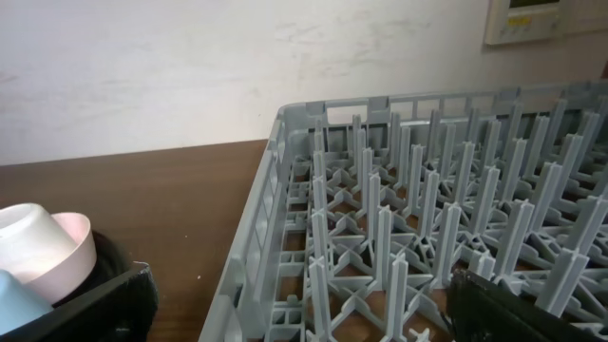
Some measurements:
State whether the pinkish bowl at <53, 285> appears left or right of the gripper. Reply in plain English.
For alignment with the pinkish bowl at <53, 285>, the direction of travel is left.
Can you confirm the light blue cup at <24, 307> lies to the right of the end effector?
No.
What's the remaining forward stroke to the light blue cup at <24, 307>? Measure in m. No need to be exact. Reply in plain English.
Along the tool axis, the light blue cup at <24, 307> sits beyond the tool tip by 0.09 m.
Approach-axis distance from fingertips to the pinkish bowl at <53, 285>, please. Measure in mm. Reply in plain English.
The fingertips would draw even with the pinkish bowl at <53, 285> after a forward move of 144 mm.
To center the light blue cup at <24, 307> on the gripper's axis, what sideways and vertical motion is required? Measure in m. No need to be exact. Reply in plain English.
The alignment correction needed for the light blue cup at <24, 307> in the gripper's own frame is 0.21 m left and 0.12 m down.
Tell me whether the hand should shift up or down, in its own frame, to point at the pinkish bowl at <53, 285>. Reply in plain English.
In the gripper frame, pointing straight at the pinkish bowl at <53, 285> requires the gripper to move down.
